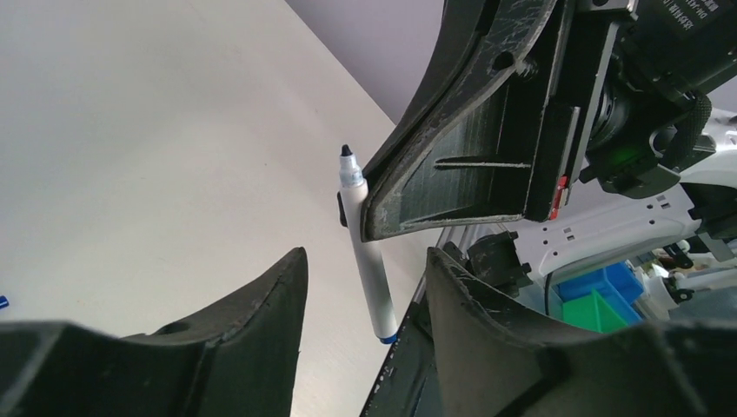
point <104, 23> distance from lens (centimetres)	43.5
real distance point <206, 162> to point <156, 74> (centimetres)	12.7
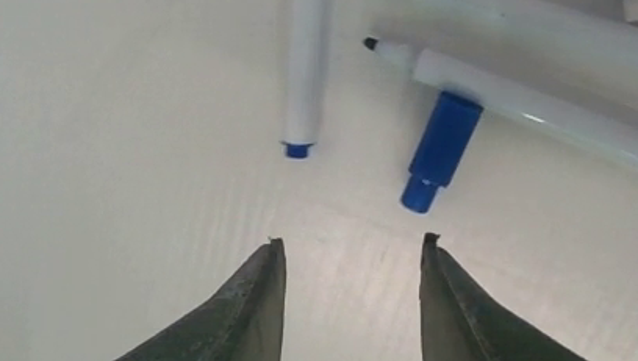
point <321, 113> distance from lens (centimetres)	19.6
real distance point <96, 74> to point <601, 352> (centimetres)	17.5
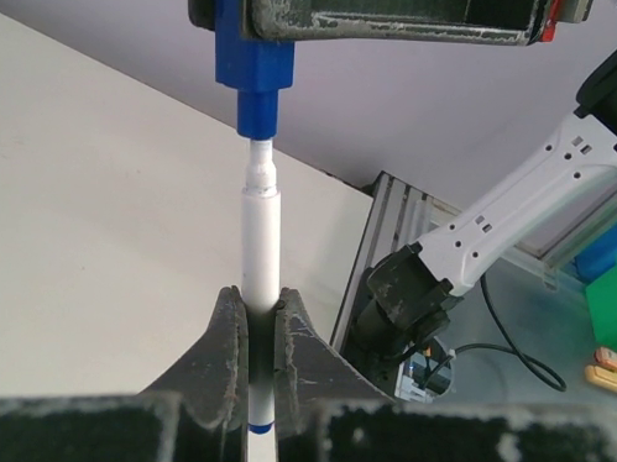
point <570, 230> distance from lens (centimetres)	83.1
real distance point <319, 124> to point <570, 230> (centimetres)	41.4
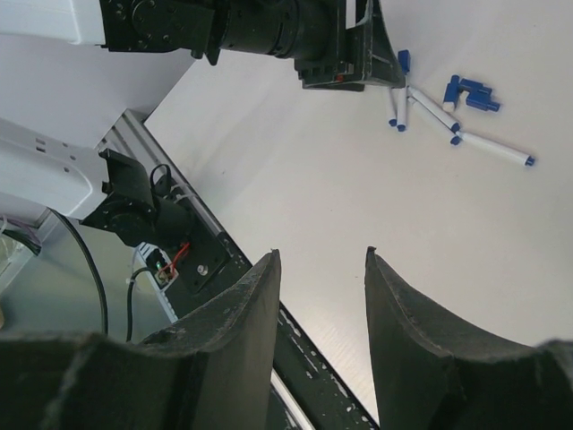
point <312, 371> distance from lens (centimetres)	39.6
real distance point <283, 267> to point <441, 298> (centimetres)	18.4
